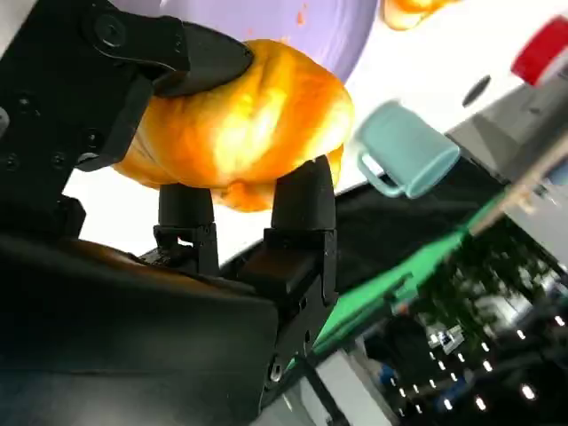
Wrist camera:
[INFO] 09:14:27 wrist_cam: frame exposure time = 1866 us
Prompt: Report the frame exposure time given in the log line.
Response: 1866 us

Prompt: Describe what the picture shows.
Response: A black gripper holds a shiny orange and yellow item that looks like a bread roll over a white surface with a light purple plate and a pale blue-green mug, with a blurry, tilted room behind.

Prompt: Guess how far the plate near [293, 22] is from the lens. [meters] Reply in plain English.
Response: Looks like 0.24 m.

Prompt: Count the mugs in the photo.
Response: There is one mug.

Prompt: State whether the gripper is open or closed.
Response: The gripper is partly open, with its fingers apart around an orange and yellow item.

